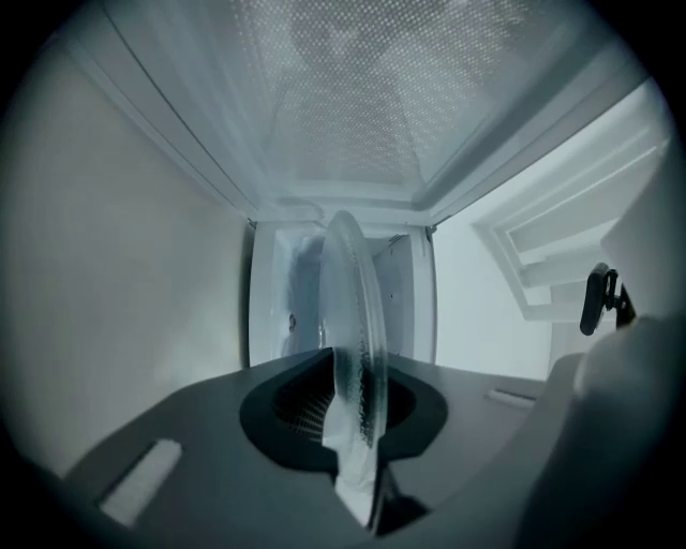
**For this image, determine the depth of pixel (462, 301).**
That's 60.9 centimetres.

**For this image, determine the depth of pixel (406, 241).**
That's 21.2 centimetres.

**For this image, determine the depth of pixel (452, 142).**
That's 7.7 centimetres.

**For this image, determine the depth of pixel (193, 242).**
That's 11.1 centimetres.

**For this image, determine the depth of pixel (405, 186).**
That's 13.4 centimetres.

**For this image, determine the depth of pixel (403, 278).**
That's 22.1 centimetres.

**Estimate the distance from the camera to pixel (411, 129).**
Pixel (411, 129) sits about 7.8 centimetres away.

